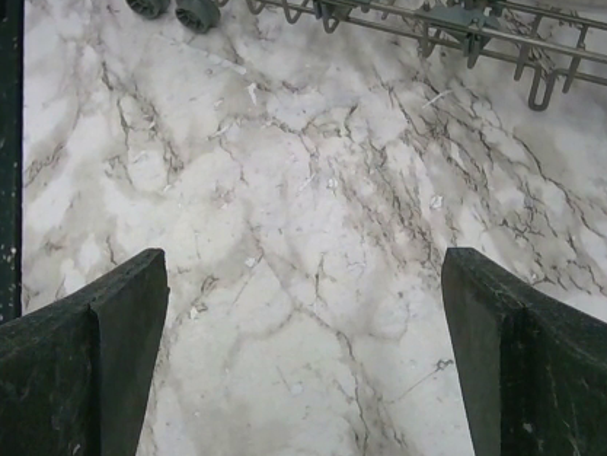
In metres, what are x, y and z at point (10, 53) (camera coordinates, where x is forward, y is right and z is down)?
(0.467, -0.239, -0.143)

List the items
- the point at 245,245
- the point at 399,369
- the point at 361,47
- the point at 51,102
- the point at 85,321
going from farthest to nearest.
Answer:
the point at 51,102 → the point at 361,47 → the point at 245,245 → the point at 399,369 → the point at 85,321

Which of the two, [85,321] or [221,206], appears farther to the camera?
[221,206]

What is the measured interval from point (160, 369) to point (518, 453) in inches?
11.18

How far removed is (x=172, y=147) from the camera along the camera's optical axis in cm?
40.7

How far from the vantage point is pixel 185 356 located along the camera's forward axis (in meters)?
0.35

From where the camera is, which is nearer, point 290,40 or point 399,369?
point 399,369

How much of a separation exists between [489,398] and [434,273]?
0.24 m

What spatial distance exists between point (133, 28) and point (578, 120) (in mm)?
343

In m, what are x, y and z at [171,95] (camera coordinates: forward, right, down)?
(0.425, -0.098, -0.099)

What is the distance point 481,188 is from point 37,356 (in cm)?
31.4

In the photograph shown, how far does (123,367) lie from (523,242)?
28.0 centimetres

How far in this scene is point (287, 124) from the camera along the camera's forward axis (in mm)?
399

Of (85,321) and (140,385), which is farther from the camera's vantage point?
(140,385)

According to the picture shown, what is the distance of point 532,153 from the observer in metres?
0.36

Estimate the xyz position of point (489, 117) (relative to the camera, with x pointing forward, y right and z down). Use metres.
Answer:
(0.375, 0.125, -0.074)

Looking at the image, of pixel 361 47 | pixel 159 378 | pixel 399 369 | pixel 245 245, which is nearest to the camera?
pixel 399 369

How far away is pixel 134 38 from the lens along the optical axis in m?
0.45

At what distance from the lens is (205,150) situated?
1.317 ft

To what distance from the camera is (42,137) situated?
0.43m

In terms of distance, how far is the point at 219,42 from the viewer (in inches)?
17.19

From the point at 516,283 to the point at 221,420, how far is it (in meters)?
0.26

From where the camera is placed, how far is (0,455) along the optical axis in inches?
2.97
